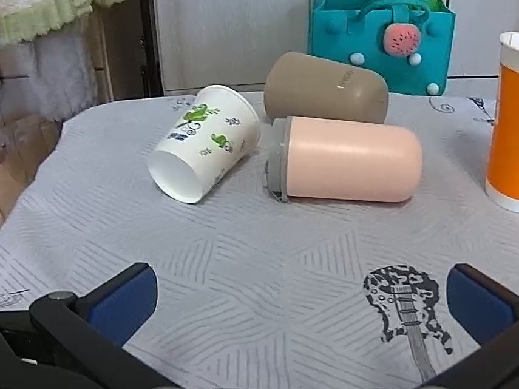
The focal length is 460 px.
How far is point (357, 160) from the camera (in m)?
0.328
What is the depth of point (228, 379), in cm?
20.9
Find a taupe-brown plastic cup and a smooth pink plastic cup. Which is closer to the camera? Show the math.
Taupe-brown plastic cup: pixel (325, 87), depth ~ 40.1 cm
Smooth pink plastic cup: pixel (346, 166), depth ~ 32.8 cm
Comparison: 32.8 < 40.1
Closer to the camera: smooth pink plastic cup
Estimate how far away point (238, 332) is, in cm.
24.0
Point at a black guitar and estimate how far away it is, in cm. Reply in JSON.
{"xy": [407, 315], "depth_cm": 25.6}
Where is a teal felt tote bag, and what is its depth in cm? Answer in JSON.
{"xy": [380, 39], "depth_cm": 84.7}
